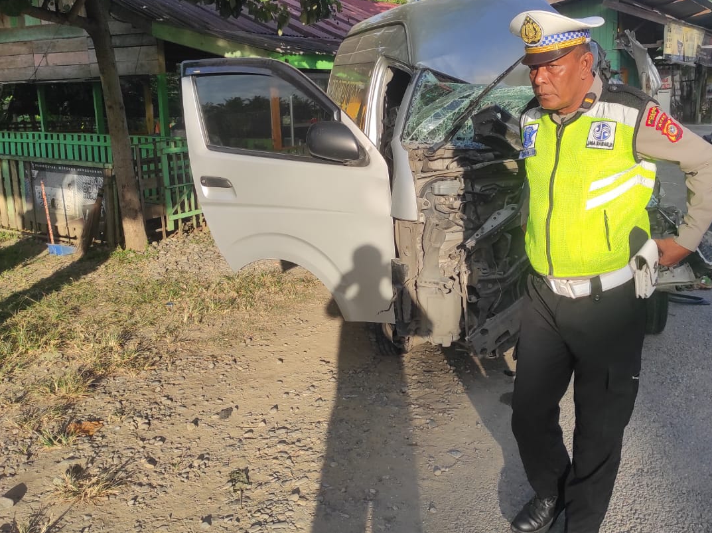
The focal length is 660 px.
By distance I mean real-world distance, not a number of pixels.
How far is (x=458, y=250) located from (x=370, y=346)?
1.41m

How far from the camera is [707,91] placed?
939 inches

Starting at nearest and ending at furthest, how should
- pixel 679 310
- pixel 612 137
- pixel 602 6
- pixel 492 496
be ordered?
pixel 612 137 → pixel 492 496 → pixel 679 310 → pixel 602 6

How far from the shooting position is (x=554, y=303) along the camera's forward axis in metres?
2.35

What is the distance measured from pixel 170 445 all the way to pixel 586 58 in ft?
9.17

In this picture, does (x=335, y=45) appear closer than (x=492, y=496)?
No

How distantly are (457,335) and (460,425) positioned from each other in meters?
0.47

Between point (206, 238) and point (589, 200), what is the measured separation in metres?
6.15

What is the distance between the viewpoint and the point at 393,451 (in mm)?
3359

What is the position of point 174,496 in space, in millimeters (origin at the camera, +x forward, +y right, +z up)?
(3148, -813, -1038)

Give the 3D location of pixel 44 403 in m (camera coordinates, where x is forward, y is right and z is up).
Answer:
(4.12, -1.83, -0.80)

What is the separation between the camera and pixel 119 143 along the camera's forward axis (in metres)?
6.96

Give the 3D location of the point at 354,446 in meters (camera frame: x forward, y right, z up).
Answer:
(3.43, 0.00, -0.91)

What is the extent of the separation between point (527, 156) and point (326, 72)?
9126 millimetres

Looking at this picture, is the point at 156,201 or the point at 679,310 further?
the point at 156,201

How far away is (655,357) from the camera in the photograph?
13.5ft

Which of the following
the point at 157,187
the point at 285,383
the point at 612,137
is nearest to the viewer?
the point at 612,137

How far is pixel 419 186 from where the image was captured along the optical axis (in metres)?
3.41

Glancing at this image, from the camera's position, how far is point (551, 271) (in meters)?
2.31

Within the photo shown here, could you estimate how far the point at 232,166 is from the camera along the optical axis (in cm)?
398

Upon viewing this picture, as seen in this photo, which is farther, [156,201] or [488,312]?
[156,201]

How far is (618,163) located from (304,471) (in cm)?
206

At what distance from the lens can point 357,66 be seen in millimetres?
5178
